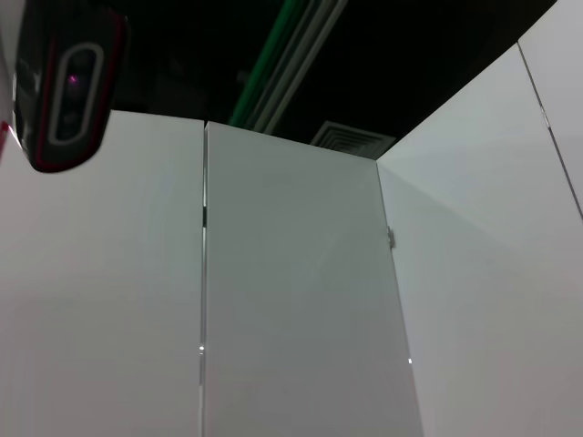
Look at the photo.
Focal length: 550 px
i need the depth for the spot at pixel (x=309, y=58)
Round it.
2.84 metres.
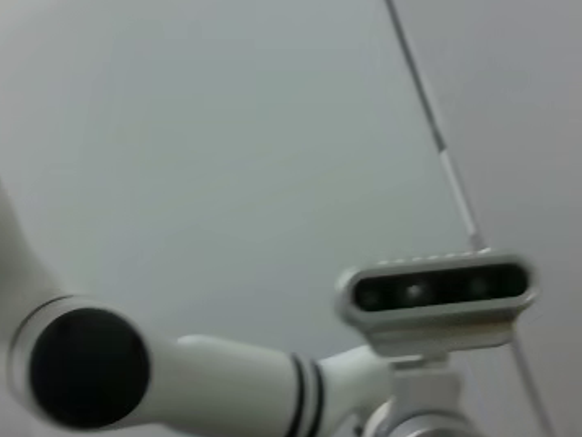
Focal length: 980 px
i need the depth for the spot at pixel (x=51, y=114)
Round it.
0.82 metres.
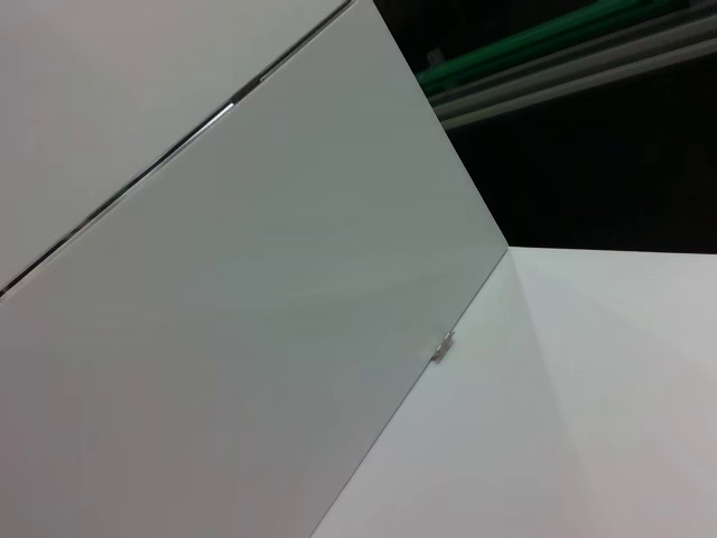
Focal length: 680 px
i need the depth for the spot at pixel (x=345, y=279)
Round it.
0.78 metres.
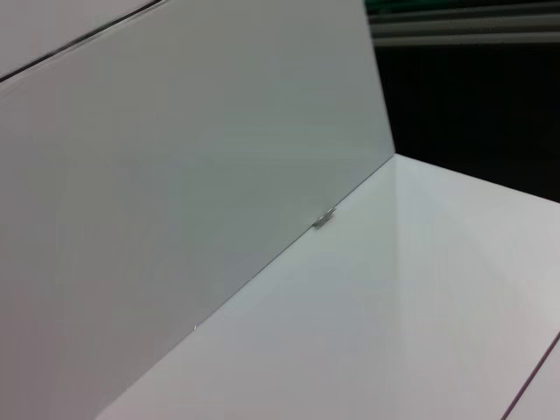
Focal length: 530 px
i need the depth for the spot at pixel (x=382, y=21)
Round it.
2.64 metres.
